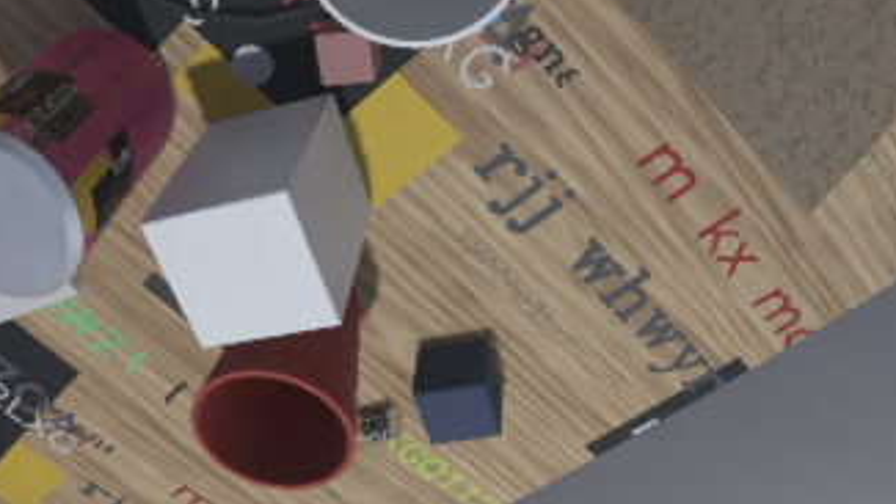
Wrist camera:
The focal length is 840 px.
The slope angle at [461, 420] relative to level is 0°.
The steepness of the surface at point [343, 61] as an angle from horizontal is 0°.
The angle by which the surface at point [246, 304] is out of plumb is 90°.
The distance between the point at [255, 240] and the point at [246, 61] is 96 millimeters.
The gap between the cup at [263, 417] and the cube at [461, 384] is 30 millimeters.
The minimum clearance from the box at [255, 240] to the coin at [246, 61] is 12 millimeters.
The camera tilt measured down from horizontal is 56°.
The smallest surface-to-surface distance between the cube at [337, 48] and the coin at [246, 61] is 26 millimeters.
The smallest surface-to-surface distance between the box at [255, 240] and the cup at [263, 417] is 11 millimeters.
